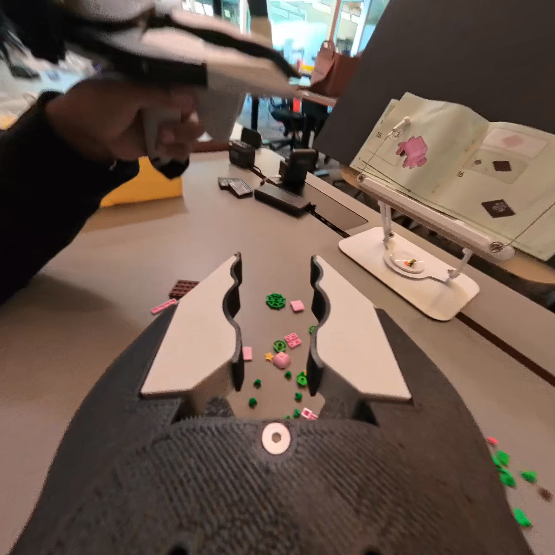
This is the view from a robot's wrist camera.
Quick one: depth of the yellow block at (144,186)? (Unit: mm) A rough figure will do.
I'd say 465 millimetres.
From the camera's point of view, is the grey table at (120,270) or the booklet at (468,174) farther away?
The grey table.
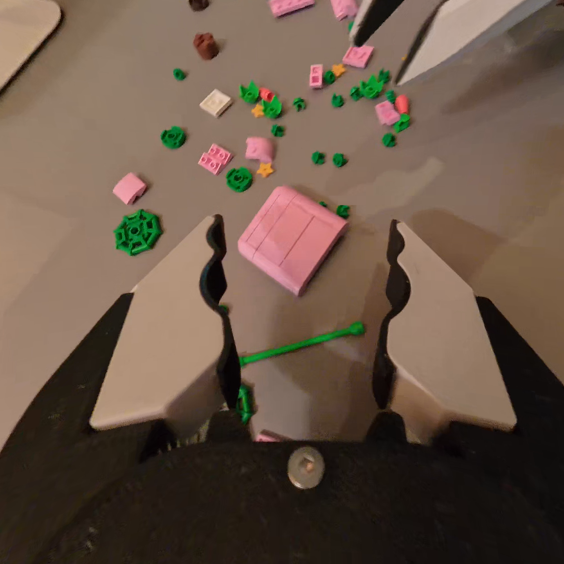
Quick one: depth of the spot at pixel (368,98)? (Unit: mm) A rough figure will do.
I'd say 192 millimetres.
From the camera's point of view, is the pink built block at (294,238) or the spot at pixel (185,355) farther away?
The pink built block at (294,238).
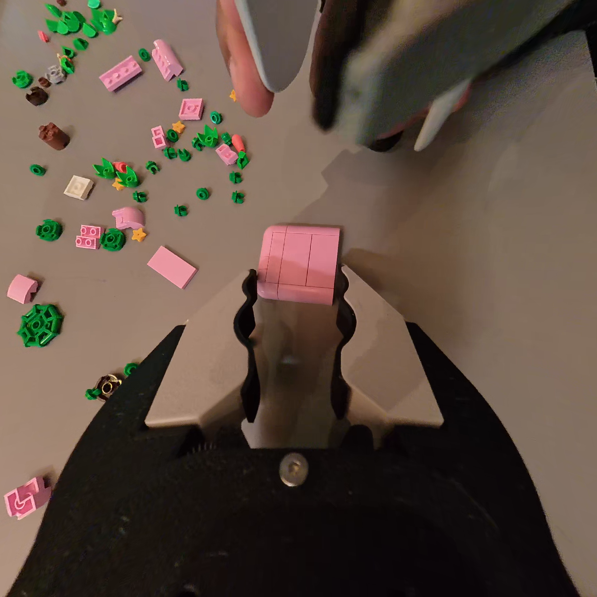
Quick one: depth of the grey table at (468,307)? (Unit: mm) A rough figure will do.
I'd say 139 millimetres.
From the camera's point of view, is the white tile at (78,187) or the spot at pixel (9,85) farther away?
The spot at pixel (9,85).
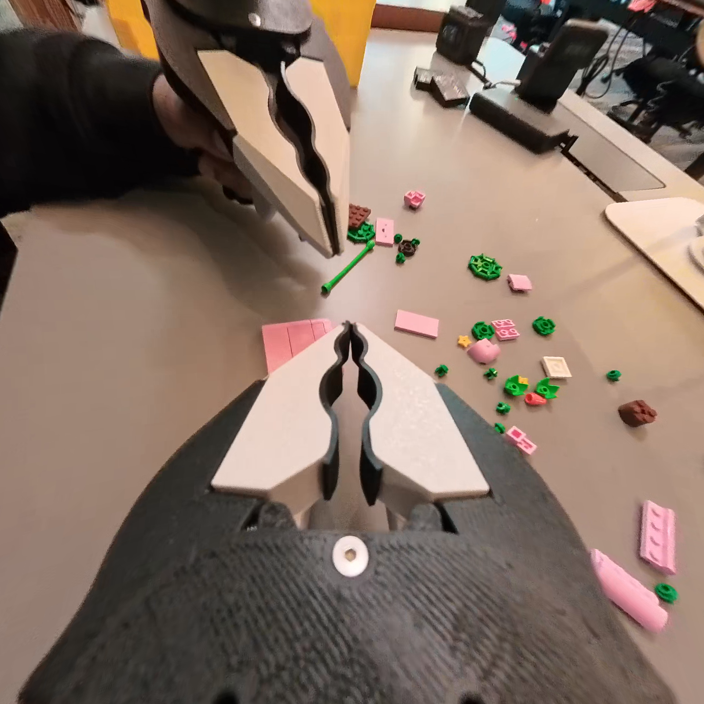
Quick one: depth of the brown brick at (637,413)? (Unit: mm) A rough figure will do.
I'd say 196 millimetres.
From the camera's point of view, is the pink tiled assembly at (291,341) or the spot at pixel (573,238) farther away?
The spot at pixel (573,238).
